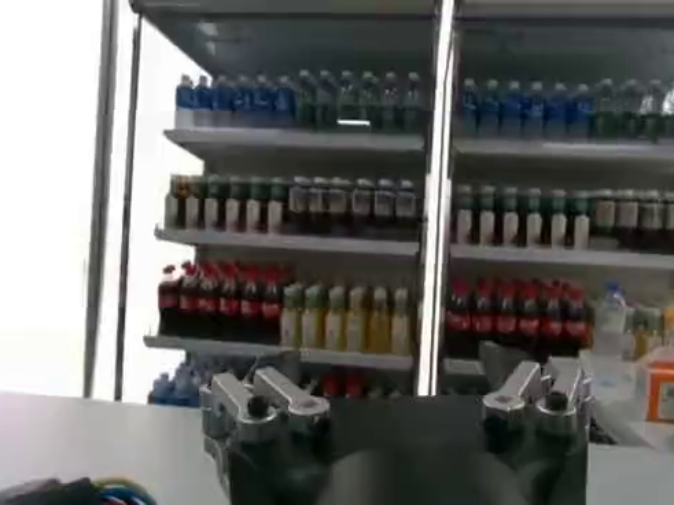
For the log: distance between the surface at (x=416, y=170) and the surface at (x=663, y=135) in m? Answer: My estimate is 0.82 m.
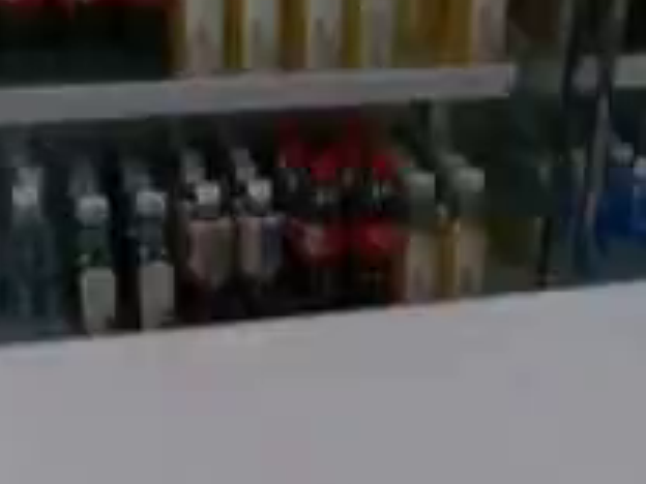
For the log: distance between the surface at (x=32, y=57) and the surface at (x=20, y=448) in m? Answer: My estimate is 0.86 m.
